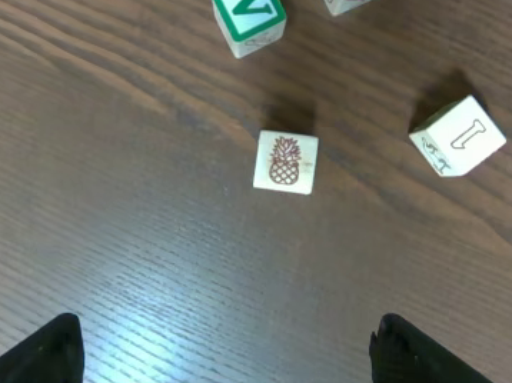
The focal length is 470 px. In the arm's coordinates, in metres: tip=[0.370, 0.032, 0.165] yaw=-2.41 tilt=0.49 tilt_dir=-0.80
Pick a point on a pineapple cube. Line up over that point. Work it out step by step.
Pineapple cube: pixel (285, 163)
Going straight down, the gripper lands at: (228, 249)
Offset right in the image ≈ 0.029 m
Offset up in the image ≈ 0.048 m
Image right, in the arm's axes = (cos(yaw), sin(yaw)) = (cos(-2.41), sin(-2.41)) = (-0.744, -0.668)
Image up, in the arm's axes = (-sin(yaw), cos(yaw)) = (0.668, -0.744)
Move = offset right × image right + offset up × image up = 0.029 × (-0.744, -0.668) + 0.048 × (0.668, -0.744) = (0.010, -0.055) m
Goal = tip + move = (0.370, 0.032) + (0.010, -0.055) = (0.380, -0.023) m
Length of the move = √(0.010² + (-0.055)²) = 0.056 m
Lined up before moving (within 0.02 m)? 0.056 ≥ 0.02, so no
